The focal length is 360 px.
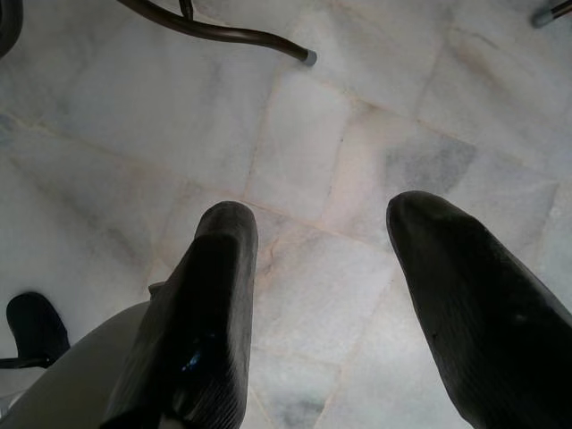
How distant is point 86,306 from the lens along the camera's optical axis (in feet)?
2.059

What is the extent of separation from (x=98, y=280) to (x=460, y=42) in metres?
0.825

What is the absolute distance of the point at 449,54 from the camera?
712 mm

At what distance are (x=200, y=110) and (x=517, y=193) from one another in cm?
63.7

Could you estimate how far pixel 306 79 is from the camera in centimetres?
67.9

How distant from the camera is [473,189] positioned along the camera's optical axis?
0.701 m

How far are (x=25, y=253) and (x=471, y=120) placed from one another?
86.3 centimetres

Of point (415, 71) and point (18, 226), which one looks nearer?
point (18, 226)

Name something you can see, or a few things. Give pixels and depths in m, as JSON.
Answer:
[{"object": "table leg", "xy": [233, 36], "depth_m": 0.548}]

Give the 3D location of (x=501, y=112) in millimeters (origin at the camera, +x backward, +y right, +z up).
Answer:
(-715, 429, 195)

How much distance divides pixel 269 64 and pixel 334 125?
6.59 inches

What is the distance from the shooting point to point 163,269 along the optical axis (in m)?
0.641

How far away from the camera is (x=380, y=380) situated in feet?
2.186

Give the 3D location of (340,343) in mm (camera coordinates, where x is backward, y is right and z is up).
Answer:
(-662, 98, -247)

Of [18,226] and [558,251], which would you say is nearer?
[18,226]

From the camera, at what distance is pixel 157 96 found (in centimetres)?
65.4

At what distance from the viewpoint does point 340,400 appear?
659 millimetres
